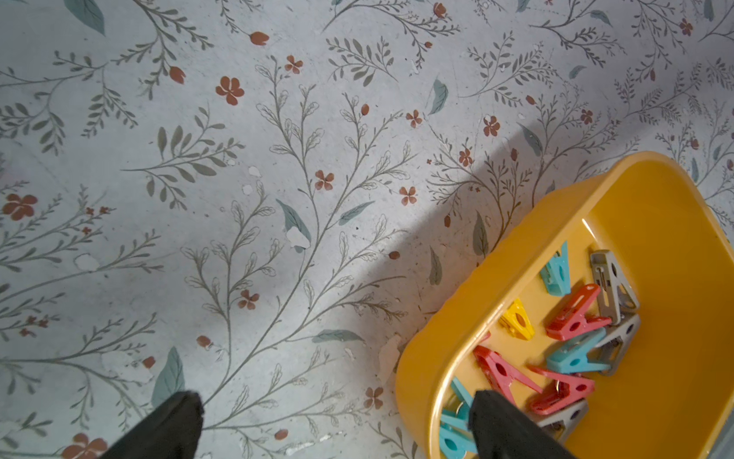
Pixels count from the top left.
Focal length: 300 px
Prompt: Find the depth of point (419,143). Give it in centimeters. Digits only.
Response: 22.1

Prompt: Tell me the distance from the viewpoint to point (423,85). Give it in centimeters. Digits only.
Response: 22.6

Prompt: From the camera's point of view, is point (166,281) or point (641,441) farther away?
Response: point (641,441)

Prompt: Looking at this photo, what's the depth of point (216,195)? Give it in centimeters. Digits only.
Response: 17.9

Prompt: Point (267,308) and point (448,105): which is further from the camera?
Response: point (448,105)

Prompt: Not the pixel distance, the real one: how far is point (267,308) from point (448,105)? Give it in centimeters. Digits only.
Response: 18.9

